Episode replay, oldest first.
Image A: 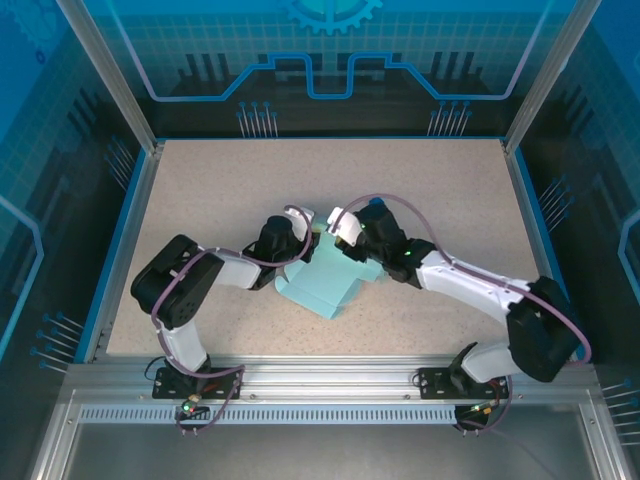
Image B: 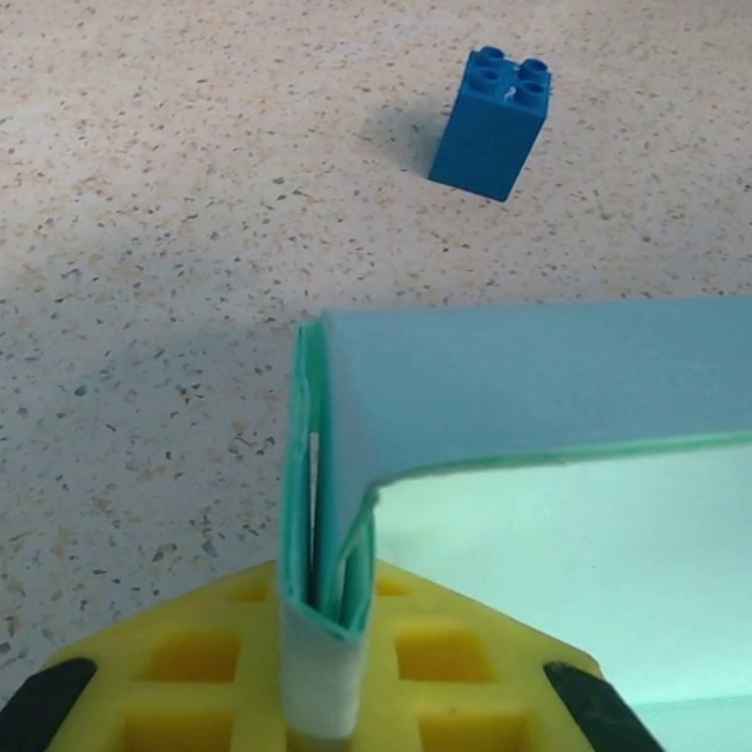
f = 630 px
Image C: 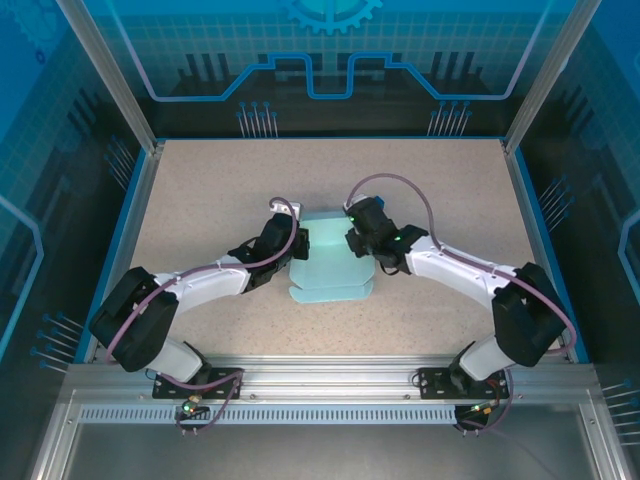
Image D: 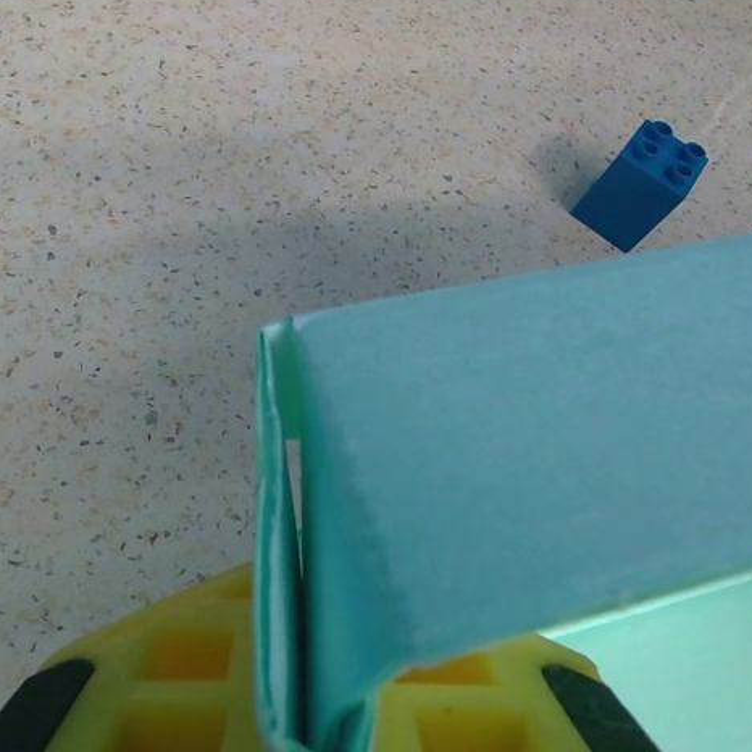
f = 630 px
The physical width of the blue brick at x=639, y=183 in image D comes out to 3 cm.
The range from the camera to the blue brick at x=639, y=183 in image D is 26 cm.
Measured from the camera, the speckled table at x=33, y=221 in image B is 21 cm away.
